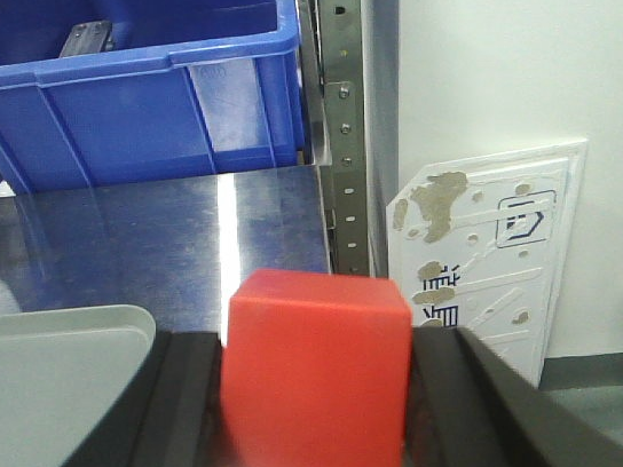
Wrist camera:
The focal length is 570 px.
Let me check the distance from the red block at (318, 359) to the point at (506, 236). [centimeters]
Straight line: 92.6 cm.

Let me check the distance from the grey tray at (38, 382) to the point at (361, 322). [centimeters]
Straight line: 35.0 cm.

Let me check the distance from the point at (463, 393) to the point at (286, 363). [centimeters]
Straight line: 3.0 cm.

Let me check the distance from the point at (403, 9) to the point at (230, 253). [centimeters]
Straight line: 43.4 cm.

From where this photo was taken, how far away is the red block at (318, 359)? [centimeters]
9.8 cm.

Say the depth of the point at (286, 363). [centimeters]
About 9.8 cm.

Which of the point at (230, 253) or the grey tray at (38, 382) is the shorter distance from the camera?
The grey tray at (38, 382) is nearer.

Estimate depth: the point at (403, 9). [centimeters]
Roughly 72.4 cm from the viewpoint.

